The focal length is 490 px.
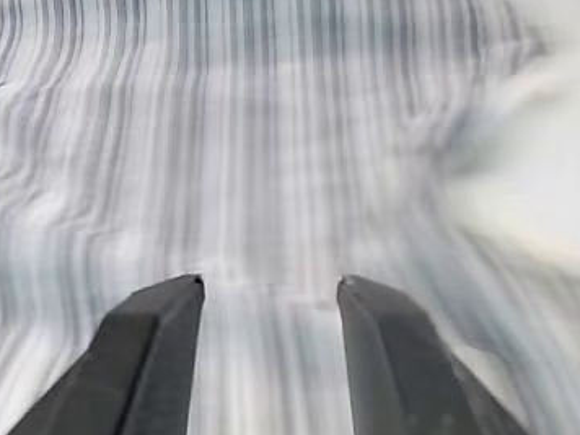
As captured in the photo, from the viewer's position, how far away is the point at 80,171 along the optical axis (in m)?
0.224

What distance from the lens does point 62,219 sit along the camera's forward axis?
0.687 ft

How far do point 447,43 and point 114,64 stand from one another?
6.79 inches

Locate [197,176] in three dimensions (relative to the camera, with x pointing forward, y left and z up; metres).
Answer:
(0.223, 0.042, 0.018)

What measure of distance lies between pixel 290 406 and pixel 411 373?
0.110 metres

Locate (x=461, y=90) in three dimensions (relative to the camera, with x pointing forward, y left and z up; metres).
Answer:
(0.244, -0.081, 0.060)

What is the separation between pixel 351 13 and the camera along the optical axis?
272 millimetres

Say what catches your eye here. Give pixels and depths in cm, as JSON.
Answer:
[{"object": "shirt", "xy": [131, 140], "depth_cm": 23.4}]

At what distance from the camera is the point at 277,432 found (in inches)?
6.33

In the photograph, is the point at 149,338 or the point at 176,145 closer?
the point at 149,338

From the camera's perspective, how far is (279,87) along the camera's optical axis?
0.817 ft

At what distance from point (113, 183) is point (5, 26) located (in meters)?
0.139

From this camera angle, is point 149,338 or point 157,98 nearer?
point 149,338

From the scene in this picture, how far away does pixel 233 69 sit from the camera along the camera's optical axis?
257 millimetres

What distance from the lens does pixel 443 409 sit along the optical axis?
0.202ft

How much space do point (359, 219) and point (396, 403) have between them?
0.147m

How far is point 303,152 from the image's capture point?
22.8 cm

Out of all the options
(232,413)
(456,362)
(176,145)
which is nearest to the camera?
(456,362)
